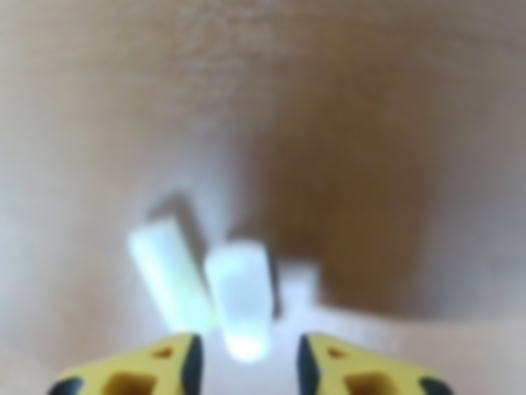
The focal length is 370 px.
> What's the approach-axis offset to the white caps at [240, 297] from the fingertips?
0.5 inches.
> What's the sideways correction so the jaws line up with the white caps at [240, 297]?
Left 0.3 inches.
